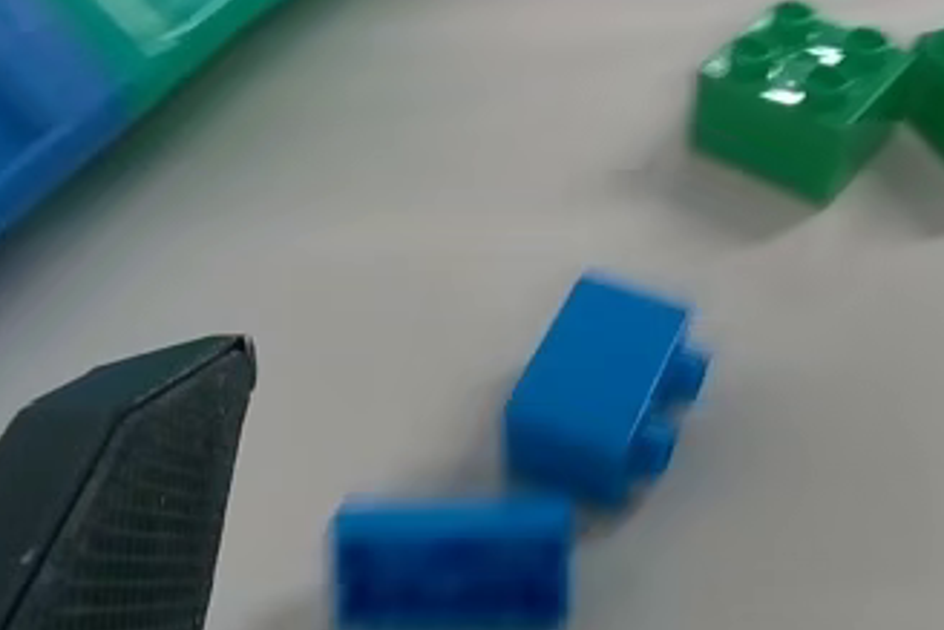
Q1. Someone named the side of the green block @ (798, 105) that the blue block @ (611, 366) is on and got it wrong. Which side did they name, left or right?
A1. Right

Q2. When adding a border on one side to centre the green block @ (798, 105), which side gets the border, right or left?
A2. Right

